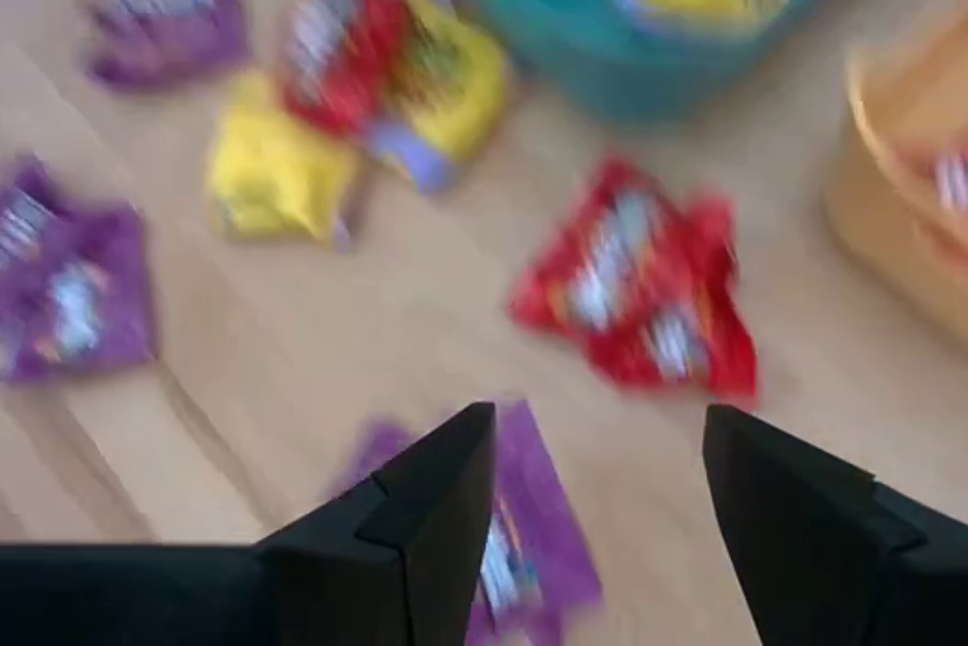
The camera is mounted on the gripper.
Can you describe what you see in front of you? Small shiny packets in purple, red and yellow are scattered over a light wooden-looking surface. A teal container and an orange one stand near the top and right, each with something inside. The view is blurry, and two black gripper jaws reach in from the bottom.
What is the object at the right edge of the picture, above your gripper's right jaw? An orange container.
To pick up the red packet located at (641, 286), how wide is it across (inches)? Roughly is fine. Format: JSON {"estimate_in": 3}
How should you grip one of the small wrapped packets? Gently, without crushing it.
